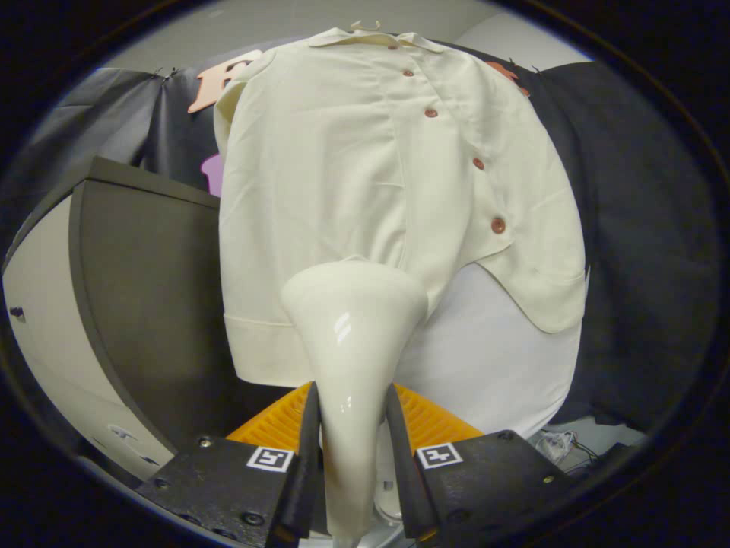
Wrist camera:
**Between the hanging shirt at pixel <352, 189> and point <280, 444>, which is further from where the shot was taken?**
hanging shirt at pixel <352, 189>

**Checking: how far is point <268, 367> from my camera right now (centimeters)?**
17.2

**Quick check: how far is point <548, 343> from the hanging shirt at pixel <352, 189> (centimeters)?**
26.4

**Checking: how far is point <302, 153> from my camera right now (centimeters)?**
19.5

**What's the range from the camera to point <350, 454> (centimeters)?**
9.6

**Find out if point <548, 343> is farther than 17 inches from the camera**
no

